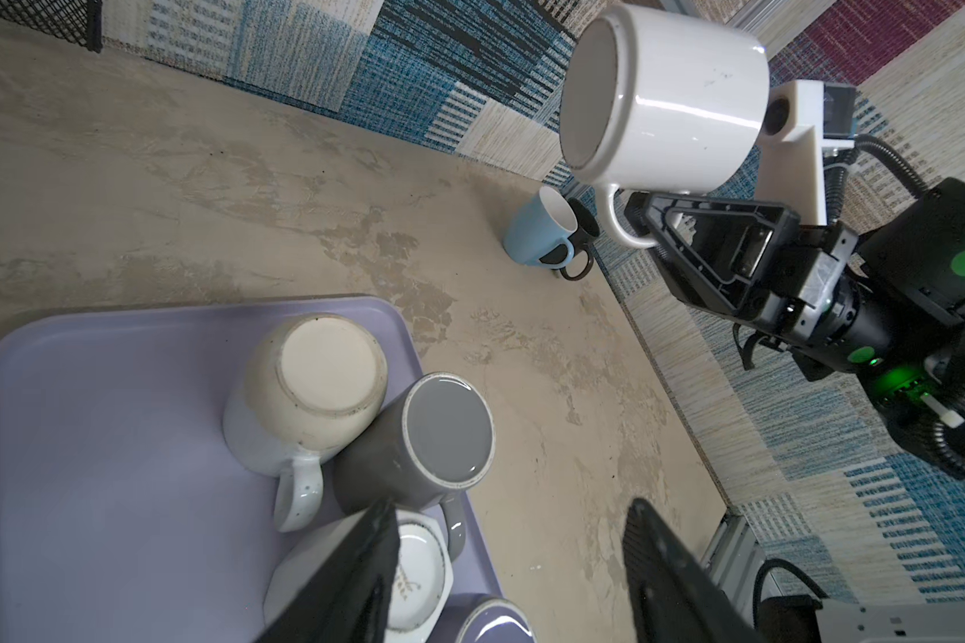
Prompt: If air were blown at the lilac tray at (137,546) from the photo's middle outward, which way would the lilac tray at (137,546) be pushed, right or left?
Response: left

Prompt: If the white mug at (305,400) were slid sideways to the farther side edge of the photo, which edge would it reach, right or left?
Response: right

